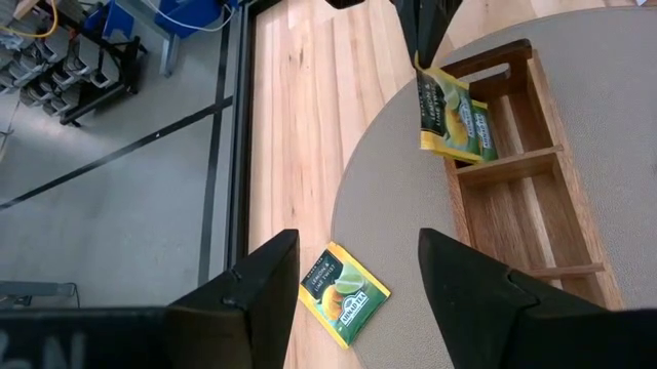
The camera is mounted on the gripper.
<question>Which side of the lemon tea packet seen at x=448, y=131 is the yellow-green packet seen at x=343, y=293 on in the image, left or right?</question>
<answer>left</answer>
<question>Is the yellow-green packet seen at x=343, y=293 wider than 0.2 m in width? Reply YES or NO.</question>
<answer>NO</answer>
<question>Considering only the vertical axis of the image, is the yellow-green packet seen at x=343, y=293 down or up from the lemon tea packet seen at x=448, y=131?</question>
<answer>down</answer>
